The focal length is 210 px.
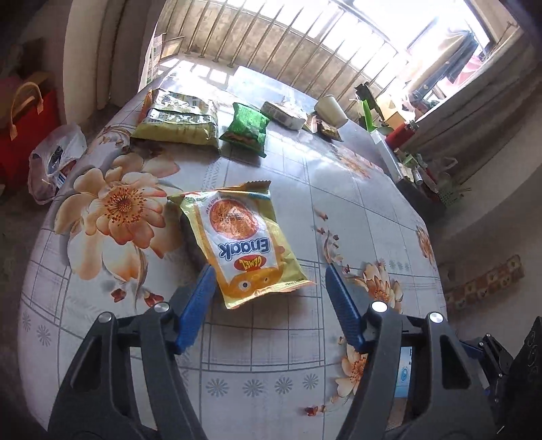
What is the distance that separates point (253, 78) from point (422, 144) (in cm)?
101.5

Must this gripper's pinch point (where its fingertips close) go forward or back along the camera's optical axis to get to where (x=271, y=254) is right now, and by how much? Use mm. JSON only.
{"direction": "forward", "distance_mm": 21}

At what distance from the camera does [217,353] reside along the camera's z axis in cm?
10.9

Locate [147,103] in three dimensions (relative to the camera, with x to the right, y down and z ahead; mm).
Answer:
(-129, -115, 163)

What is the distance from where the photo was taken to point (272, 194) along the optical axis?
0.205 meters

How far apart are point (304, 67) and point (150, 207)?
1.920 meters

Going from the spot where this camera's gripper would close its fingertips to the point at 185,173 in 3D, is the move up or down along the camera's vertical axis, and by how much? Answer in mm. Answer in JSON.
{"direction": "up", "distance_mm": 71}

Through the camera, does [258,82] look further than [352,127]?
No

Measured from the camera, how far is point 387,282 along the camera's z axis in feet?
0.726

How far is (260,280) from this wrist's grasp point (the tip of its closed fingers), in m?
0.012

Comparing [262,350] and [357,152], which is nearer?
[262,350]

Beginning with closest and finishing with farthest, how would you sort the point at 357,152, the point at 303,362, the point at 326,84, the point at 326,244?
1. the point at 303,362
2. the point at 326,244
3. the point at 357,152
4. the point at 326,84

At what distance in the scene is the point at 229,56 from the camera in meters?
1.414

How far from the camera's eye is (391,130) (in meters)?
1.054

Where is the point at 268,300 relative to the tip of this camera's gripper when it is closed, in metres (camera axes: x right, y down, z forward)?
(-0.003, 0.029, 0.016)

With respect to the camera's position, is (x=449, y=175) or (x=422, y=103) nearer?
(x=449, y=175)

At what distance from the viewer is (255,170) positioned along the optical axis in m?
0.213

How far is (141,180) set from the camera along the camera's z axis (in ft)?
0.470

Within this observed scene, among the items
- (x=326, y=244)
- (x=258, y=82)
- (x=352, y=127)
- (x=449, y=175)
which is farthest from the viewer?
(x=449, y=175)

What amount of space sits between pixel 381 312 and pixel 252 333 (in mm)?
93

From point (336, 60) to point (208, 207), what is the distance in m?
1.940

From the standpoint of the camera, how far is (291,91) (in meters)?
0.522

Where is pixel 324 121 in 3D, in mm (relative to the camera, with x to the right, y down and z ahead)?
(136, -247, 496)

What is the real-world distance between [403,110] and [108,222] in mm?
1520

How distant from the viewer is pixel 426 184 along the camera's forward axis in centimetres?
84.3

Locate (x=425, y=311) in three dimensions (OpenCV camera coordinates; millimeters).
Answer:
(238, 149, 234)

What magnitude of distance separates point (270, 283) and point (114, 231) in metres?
0.116
